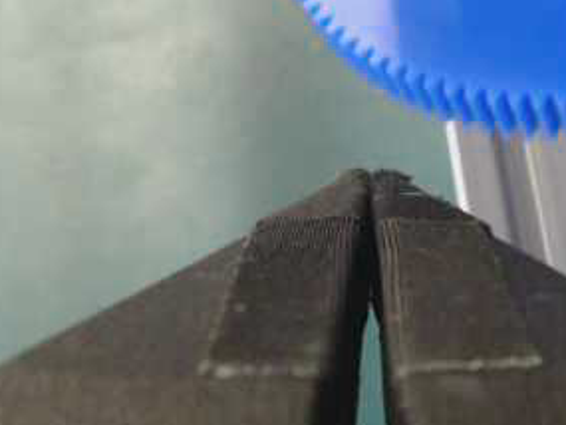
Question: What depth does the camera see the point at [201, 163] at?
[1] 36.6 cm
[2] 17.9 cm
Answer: [1]

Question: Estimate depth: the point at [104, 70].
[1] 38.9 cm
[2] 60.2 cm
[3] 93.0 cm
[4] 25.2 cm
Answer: [1]

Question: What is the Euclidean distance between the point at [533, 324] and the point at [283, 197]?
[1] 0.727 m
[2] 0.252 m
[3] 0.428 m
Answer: [2]

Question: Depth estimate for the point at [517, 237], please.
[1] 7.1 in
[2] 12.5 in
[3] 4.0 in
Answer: [2]

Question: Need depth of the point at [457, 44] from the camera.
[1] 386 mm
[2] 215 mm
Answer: [2]

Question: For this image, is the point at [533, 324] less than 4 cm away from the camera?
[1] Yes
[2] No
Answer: [2]

